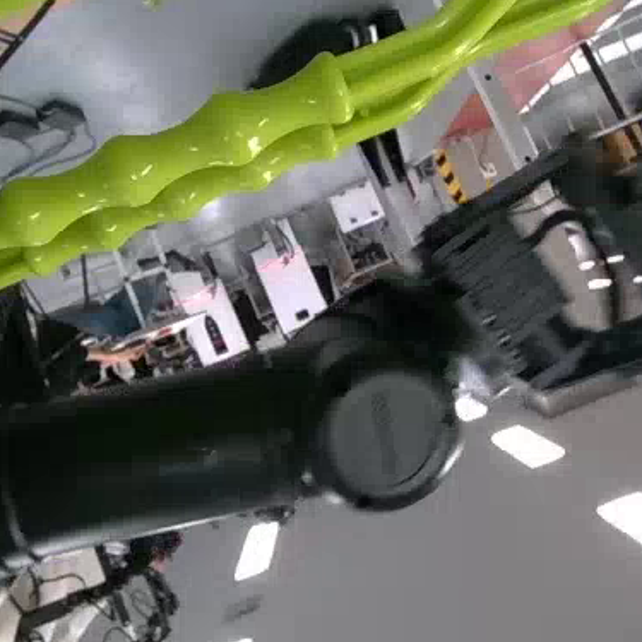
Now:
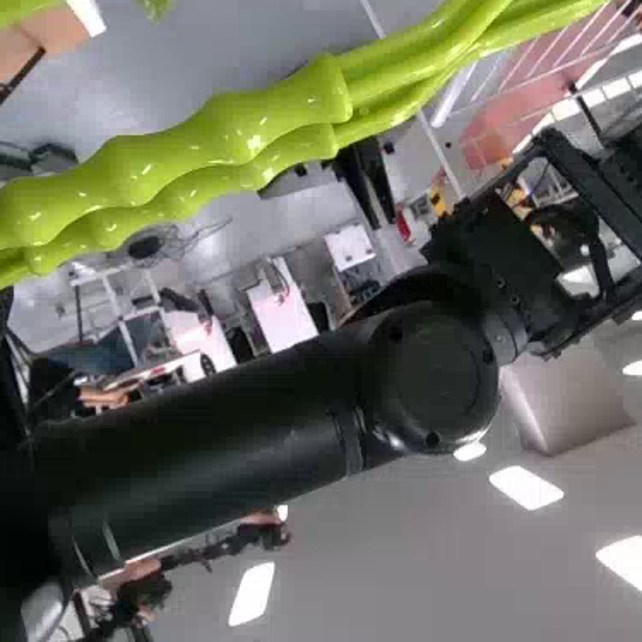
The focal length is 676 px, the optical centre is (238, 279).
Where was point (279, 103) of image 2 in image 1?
moved
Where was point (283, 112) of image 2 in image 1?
moved
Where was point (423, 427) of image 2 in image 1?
moved
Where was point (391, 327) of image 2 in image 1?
moved
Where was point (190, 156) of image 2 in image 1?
moved
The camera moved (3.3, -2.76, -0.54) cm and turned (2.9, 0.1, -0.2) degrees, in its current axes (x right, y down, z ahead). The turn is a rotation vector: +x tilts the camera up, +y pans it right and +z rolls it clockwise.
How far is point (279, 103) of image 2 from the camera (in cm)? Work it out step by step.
Same point in image 1: it moved, so can't triangulate
Depth ≈ 14.8 cm
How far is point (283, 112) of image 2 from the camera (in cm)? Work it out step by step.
Same point in image 1: it moved, so can't triangulate
Depth ≈ 14.8 cm
